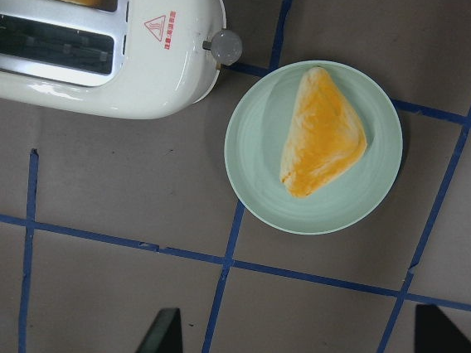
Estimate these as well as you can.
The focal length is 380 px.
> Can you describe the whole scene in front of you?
A brownish-grey tiled surface with dark blue lines fills most of the view. A pale green plate holds a folded, yellow and white piece of food, and part of a white appliance with a knob and a red warning mark is at the upper left. Two dark, blurry gripper tips show at the bottom edge.
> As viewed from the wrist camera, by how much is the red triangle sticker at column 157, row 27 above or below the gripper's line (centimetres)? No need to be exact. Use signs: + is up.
15
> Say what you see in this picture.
A folded, yellowish piece of food sits on a pale green plate beside a white appliance on a tiled surface.
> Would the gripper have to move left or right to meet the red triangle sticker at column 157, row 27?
left
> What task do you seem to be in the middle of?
I seem to be handling food between the plate and the small white appliance.
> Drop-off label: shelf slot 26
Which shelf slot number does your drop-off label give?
Slot 26
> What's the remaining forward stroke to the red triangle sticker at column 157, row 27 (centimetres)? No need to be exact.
12
